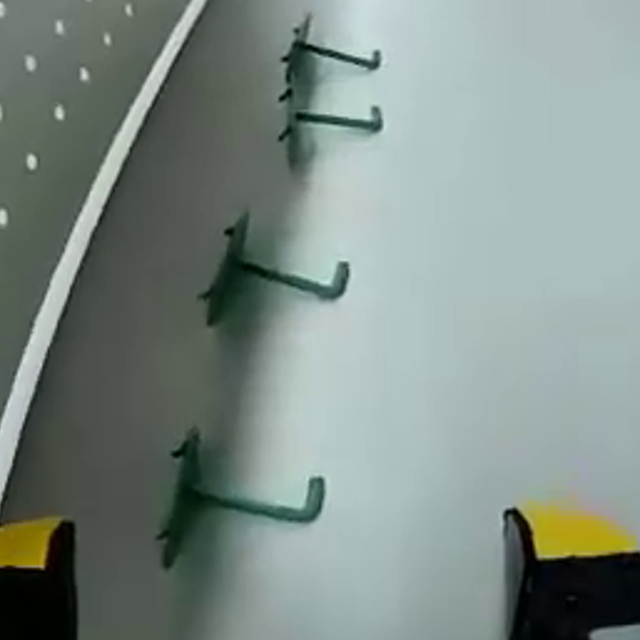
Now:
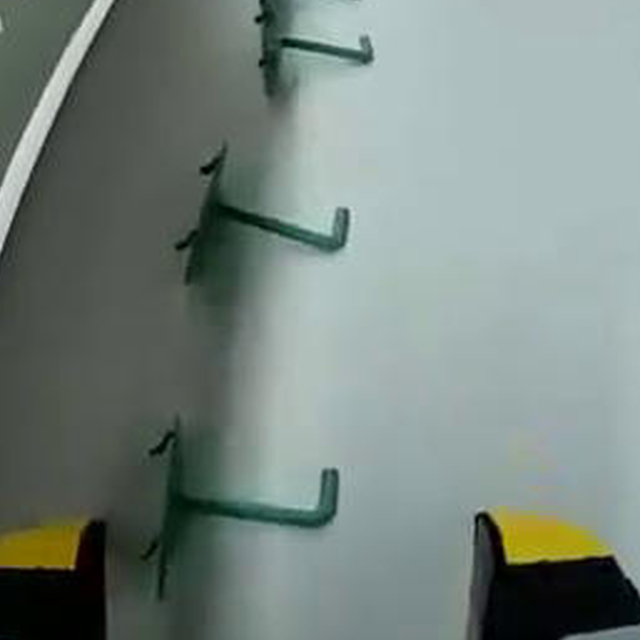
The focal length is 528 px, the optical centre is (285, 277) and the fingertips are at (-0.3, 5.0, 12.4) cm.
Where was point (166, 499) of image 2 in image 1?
[178, 493]
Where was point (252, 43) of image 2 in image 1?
[276, 119]
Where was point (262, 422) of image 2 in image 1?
[266, 436]
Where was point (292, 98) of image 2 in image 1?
[311, 166]
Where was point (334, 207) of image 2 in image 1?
[337, 262]
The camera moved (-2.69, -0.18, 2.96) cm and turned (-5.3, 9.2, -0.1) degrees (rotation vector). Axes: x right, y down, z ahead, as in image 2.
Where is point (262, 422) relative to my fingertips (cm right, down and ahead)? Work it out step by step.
In image 1: (266, 436)
Lens distortion: small
With the camera's turn undone = (266, 436) rotated by (5.3, -9.2, 0.1) degrees = (181, 386)
Parallax in x = 181 - 262 = -81 px
Pixels from centre = 181 - 285 = -104 px
Depth = (focal length · move right - pixels from centre · move ahead) / parallax = (528 · (-2.69) - (-104) · 2.96) / (-81) = (-1420.32 - (-307.84)) / (-81) = -1112.48 / (-81) = 13.7 cm
Right of the camera = (x - centre x) · depth / focal length = (262 - 285) · 13.7 / 528 = -0.6 cm
Down from the camera = (y - centre y) · depth / focal length = (422 - 277) · 13.7 / 528 = 3.8 cm
Offset = (right, down, depth) - fingertips = (-0.6, 3.8, 13.7) - (-0.3, 5.0, 12.4) = (-0.3, -1.2, 1.3) cm
Between the fingers? maybe
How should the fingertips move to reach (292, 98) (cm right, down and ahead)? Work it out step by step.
In image 1: (311, 166)
Lens distortion: small
With the camera's turn undone = (311, 166) rotated by (5.3, -9.2, 0.1) degrees = (226, 113)
Parallax in x = 226 - 292 = -66 px
Pixels from centre = 226 - 285 = -59 px
Depth = (focal length · move right - pixels from centre · move ahead) / parallax = (528 · (-2.69) - (-59) · 2.96) / (-66) = (-1420.32 - (-174.64)) / (-66) = -1245.68 / (-66) = 18.9 cm
Right of the camera ≈ 0.3 cm
Down from the camera ≈ -6.6 cm
Offset = (right, down, depth) - fingertips = (0.3, -6.6, 18.9) - (-0.3, 5.0, 12.4) = (0.6, -11.6, 6.5) cm
Between the fingers? no
